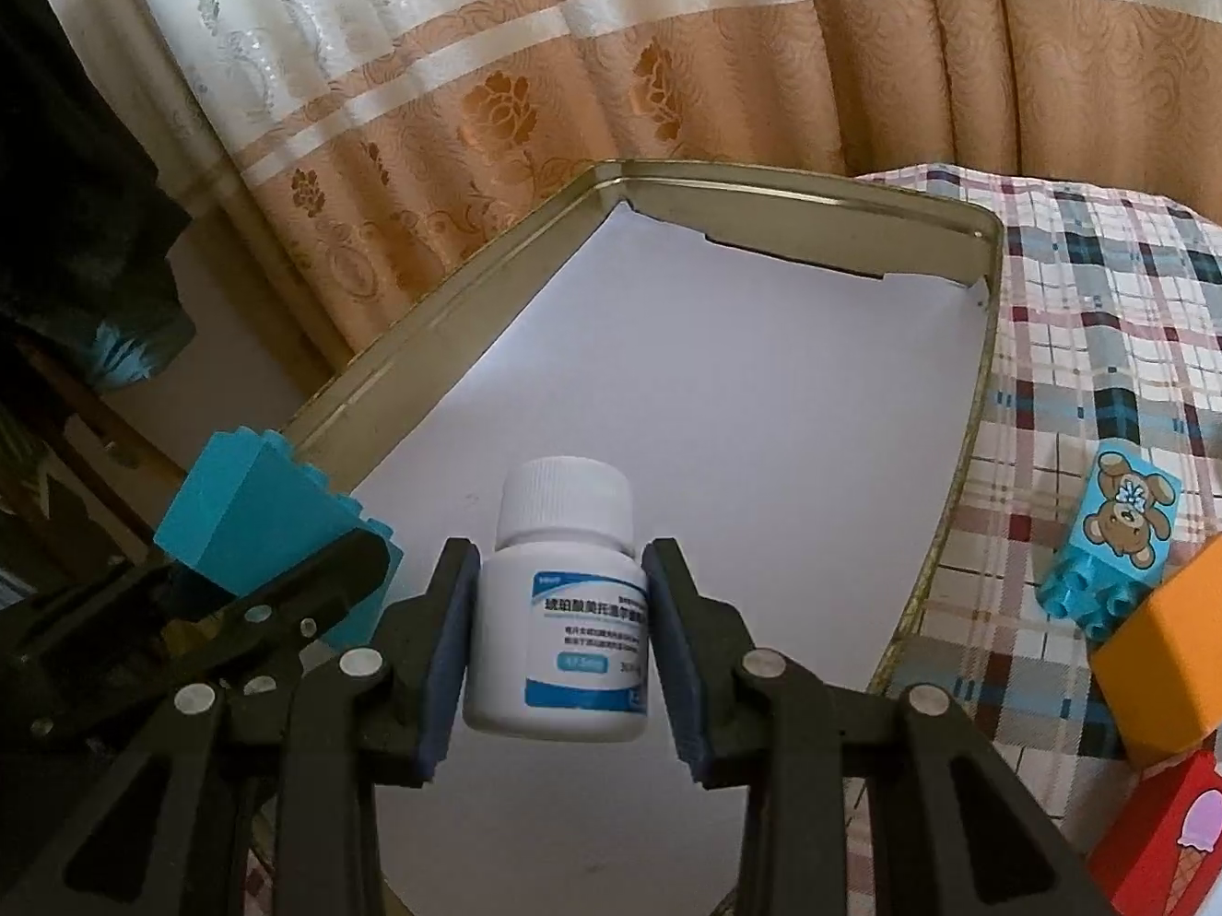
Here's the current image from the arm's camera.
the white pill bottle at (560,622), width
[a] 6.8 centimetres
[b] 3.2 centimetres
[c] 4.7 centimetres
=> [b] 3.2 centimetres
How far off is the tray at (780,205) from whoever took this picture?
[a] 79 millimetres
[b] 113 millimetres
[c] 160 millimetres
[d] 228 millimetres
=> [d] 228 millimetres
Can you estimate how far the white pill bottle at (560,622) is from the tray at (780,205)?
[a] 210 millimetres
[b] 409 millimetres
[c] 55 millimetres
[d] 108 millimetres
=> [a] 210 millimetres
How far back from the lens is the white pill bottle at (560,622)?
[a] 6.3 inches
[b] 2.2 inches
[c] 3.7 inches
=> [c] 3.7 inches
